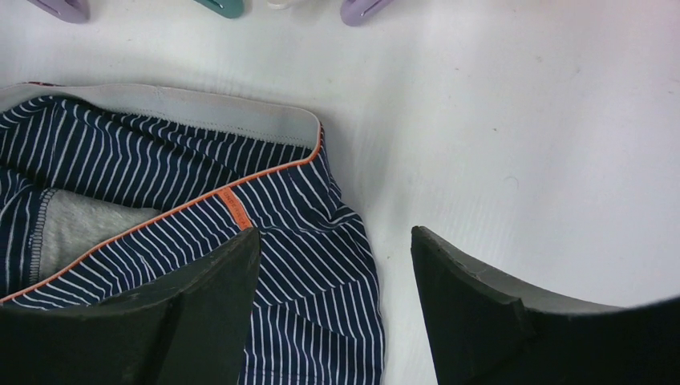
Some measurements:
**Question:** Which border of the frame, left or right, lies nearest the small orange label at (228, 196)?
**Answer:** Left.

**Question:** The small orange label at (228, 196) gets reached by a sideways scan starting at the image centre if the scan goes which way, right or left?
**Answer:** Left.

